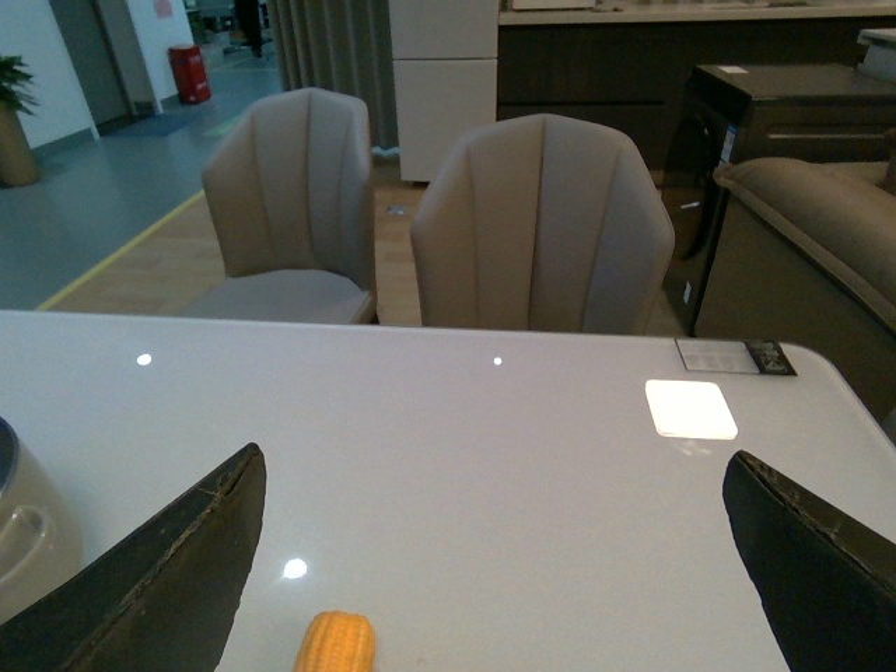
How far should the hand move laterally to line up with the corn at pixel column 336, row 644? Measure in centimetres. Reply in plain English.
The off-center distance of the corn at pixel column 336, row 644 from the gripper centerline is 8.3cm left.
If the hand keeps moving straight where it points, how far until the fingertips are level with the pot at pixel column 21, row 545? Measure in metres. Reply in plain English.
Moving straight along its axis, the tool tip reaches the level of the pot at pixel column 21, row 545 after 0.180m.
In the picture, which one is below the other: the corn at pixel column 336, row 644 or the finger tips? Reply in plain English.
The corn at pixel column 336, row 644 appears below the finger tips in the picture.
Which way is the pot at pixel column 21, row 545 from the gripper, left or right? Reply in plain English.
From the hand's current position, the pot at pixel column 21, row 545 is to the left.
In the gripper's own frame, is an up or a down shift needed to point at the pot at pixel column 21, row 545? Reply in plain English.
For pointing at the pot at pixel column 21, row 545, the required vertical shift in the gripper's frame is down.
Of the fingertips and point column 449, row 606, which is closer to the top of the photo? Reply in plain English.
The fingertips are closer to the top edge than point column 449, row 606.
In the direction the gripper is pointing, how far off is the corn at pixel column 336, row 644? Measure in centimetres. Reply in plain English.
For the fingertips to be even with the corn at pixel column 336, row 644, the arm must advance 14.3cm.
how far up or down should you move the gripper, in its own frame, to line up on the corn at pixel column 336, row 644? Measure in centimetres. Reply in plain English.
In the gripper's frame, the vertical correction needed to align with the corn at pixel column 336, row 644 is 29.1cm down.
